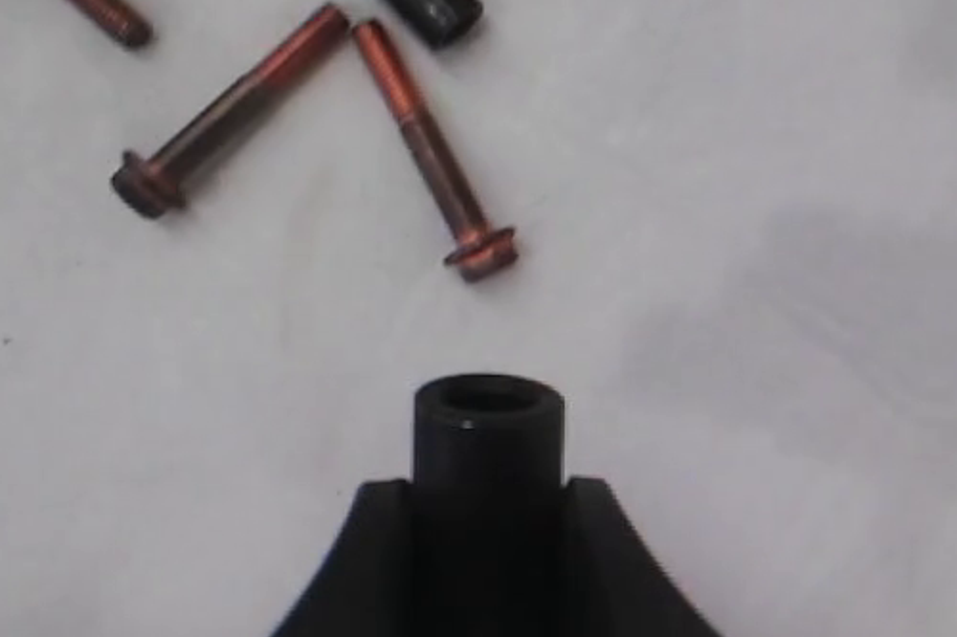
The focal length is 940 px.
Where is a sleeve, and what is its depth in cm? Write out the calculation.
Position in the image: (489, 538)
Edge pixels: (412, 537), (561, 537)
Apparent span = 561 − 412 = 149 px
Real span ≈ 1.7 cm
Distance from the camera = focal length × real span / apparent span = 940 × 1.7 / 149 = 10.7 cm
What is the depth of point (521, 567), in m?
0.10
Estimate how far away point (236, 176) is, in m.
0.25
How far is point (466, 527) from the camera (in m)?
0.10
